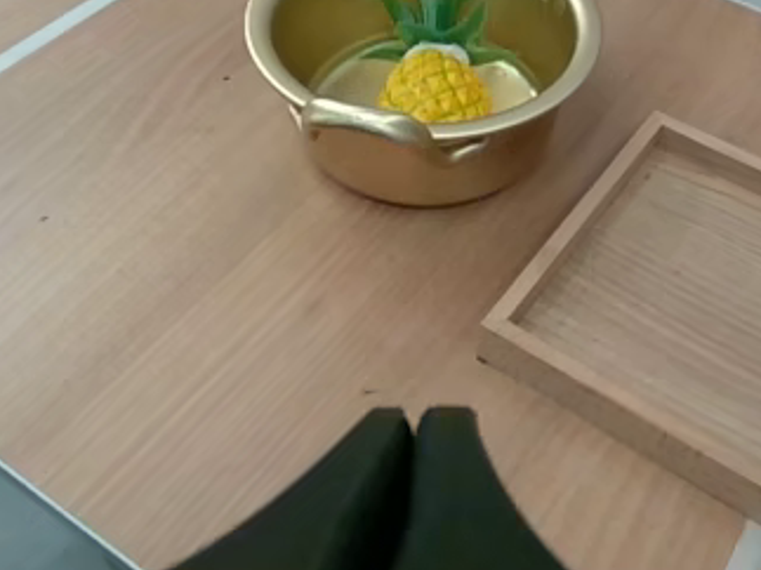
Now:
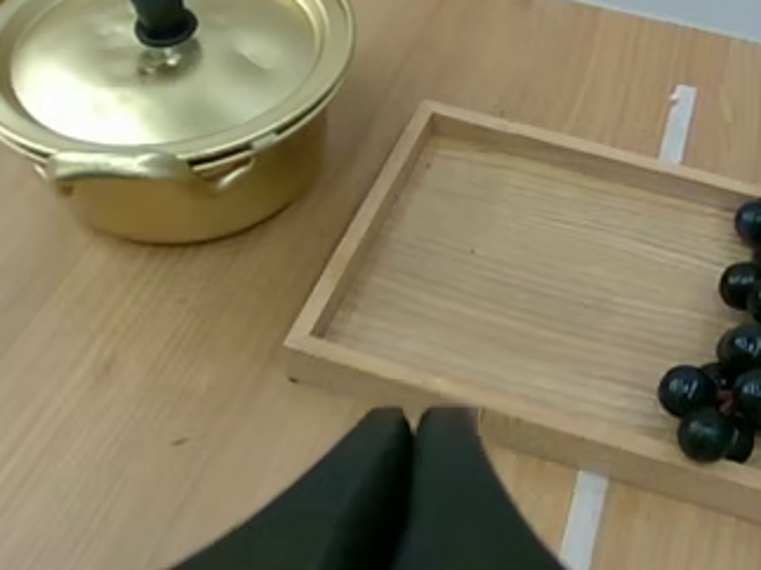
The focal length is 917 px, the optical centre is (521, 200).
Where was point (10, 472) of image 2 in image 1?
[215, 383]
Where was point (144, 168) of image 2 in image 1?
[390, 128]
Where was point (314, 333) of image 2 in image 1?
[511, 319]
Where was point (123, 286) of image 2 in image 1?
[341, 233]
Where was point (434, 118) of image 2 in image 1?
[662, 131]
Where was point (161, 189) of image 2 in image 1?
[399, 151]
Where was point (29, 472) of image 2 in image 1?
[231, 387]
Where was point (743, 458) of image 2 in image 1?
out of view
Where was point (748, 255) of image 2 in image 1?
out of view
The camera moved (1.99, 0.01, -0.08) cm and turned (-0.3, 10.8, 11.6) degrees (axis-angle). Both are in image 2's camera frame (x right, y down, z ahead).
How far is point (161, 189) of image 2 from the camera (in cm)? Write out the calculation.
Same point in image 1: (399, 151)
Lens distortion: small
With the camera's turn undone = (399, 151) rotated by (0.3, -10.8, -11.6) degrees = (209, 189)
Parallax in x = 209 - 161 = 48 px
Pixels from centre = 209 - 521 = -312 px
Depth = (focal length * move right - pixels from centre * move ahead) / parallax = (917 * 1.99 - (-312) * (-0.08)) / 48 = (1824.83 - 24.96) / 48 = 1799.87 / 48 = 37.5 cm
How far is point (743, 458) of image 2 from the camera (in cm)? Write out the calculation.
Same point in image 1: out of view, so can't triangulate
Depth ~ 34.7 cm
